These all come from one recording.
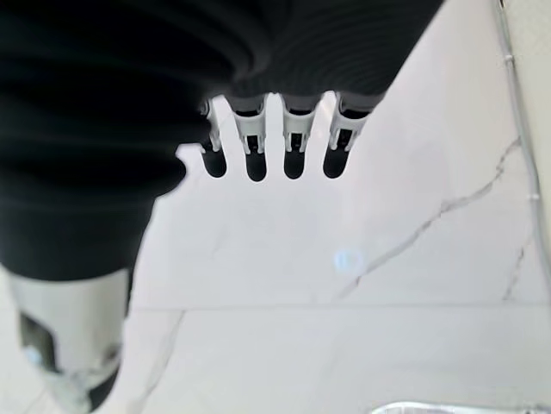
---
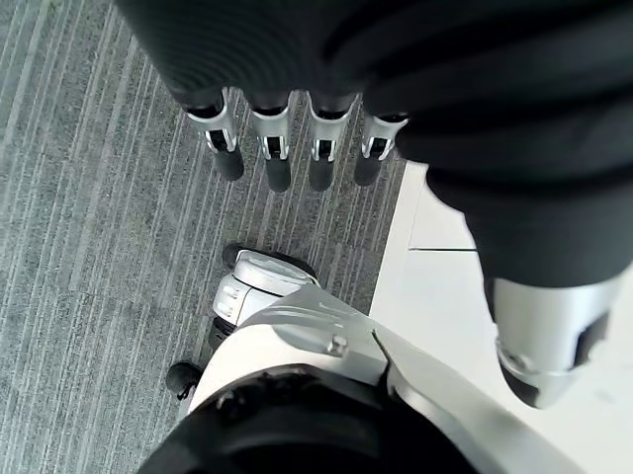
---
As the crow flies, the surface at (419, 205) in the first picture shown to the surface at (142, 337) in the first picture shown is 64 centimeters.
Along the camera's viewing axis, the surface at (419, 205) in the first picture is 45 centimeters out.
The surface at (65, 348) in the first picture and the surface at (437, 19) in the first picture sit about 63 centimeters from each other.
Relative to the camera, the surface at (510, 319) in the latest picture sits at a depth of 8 centimeters.
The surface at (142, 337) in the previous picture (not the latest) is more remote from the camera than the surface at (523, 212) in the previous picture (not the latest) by 23 centimeters.
